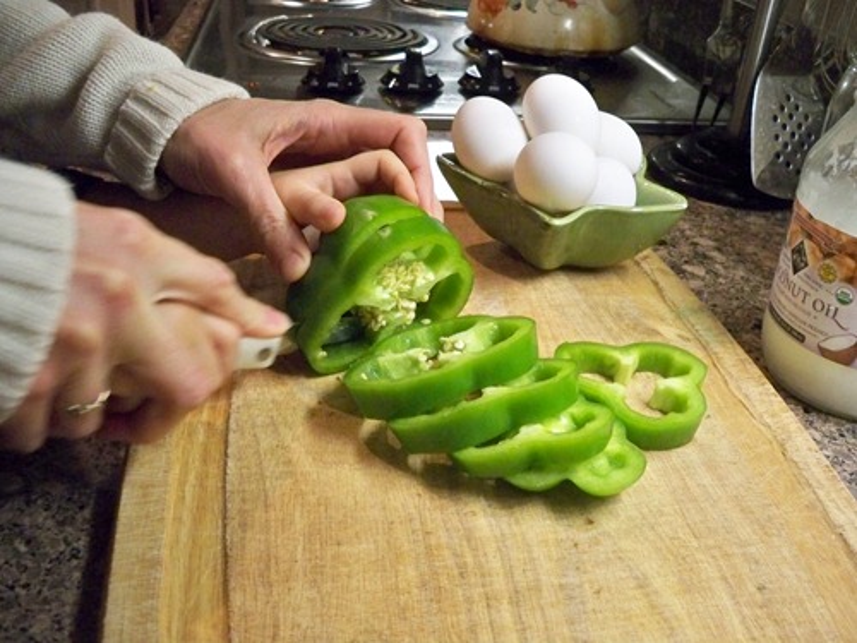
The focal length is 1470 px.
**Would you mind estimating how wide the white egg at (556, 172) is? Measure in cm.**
4.5

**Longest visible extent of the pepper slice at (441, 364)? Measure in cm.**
9.4

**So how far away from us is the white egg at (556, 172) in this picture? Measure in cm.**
78.0

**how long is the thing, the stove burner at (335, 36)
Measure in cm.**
15.9

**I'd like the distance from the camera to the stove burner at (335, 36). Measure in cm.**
121.4

